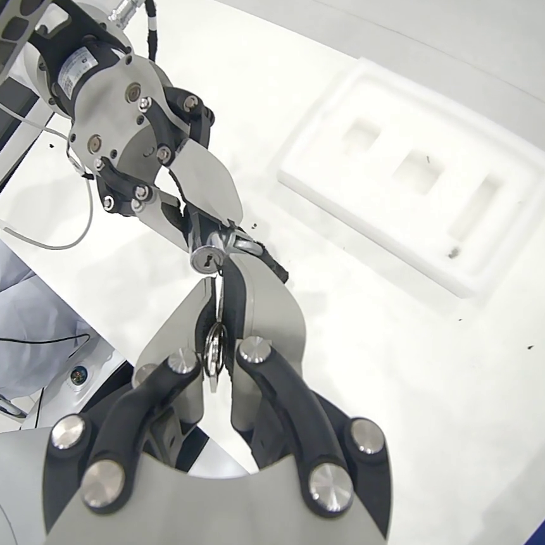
max dimension of the white foam tray ... 0.328 m.
